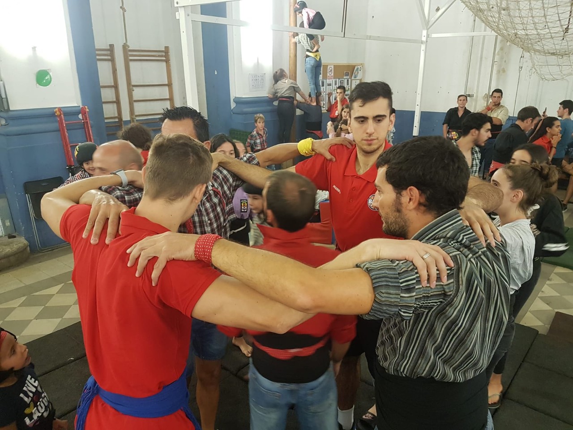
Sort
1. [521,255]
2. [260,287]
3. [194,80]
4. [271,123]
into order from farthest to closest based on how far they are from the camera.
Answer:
[271,123]
[194,80]
[521,255]
[260,287]

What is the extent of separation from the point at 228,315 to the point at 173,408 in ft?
1.66

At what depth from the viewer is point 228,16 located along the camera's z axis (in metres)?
7.38

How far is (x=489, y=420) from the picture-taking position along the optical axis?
57.6 inches

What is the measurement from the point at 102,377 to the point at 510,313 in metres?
2.00

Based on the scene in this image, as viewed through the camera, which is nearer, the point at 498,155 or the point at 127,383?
the point at 127,383

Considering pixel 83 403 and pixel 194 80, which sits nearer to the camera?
pixel 83 403

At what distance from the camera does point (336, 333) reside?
1.65 m

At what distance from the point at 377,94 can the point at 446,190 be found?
1.12 meters

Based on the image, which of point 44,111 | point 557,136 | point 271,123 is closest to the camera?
point 44,111

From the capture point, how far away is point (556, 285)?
4.30m

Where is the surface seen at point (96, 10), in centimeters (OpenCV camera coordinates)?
(-303, -326, 642)

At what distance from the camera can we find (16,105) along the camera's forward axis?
4.81m

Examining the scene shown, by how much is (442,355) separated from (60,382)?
273 centimetres

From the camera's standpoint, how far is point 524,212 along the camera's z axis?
2316 mm

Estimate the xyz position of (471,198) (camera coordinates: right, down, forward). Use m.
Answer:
(0.87, -0.08, 1.89)

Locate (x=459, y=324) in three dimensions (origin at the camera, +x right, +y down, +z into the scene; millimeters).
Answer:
(489, 310, 1141)

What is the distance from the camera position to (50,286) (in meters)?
4.31

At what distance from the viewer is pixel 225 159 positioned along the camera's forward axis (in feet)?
7.32

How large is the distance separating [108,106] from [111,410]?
6490 millimetres

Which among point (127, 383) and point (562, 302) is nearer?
point (127, 383)

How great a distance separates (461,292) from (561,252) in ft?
6.13

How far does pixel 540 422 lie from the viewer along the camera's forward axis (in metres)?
2.49
